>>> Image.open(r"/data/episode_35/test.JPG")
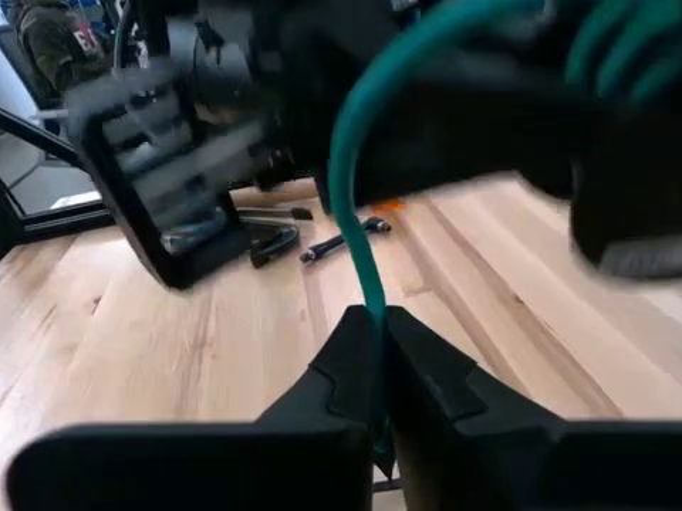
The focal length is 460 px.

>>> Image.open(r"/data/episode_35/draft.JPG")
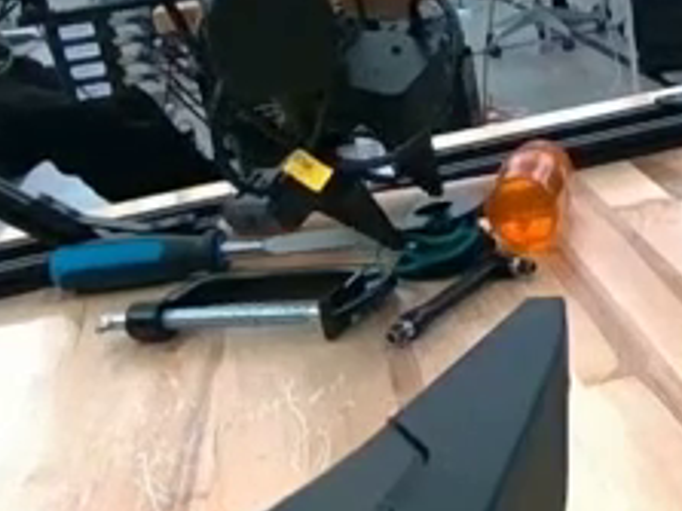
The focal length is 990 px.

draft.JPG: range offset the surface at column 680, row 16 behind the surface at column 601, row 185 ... 3.36 m
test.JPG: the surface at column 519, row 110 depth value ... 0.10 m
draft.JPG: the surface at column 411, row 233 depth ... 0.64 m
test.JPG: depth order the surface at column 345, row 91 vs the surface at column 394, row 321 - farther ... the surface at column 345, row 91
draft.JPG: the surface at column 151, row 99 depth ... 2.68 m
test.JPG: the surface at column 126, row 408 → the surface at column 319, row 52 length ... 0.33 m
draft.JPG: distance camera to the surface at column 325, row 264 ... 0.67 m
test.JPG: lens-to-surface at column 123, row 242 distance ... 0.61 m
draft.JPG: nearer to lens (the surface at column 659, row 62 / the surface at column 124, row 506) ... the surface at column 124, row 506
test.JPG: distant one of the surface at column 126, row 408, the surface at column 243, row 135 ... the surface at column 126, row 408
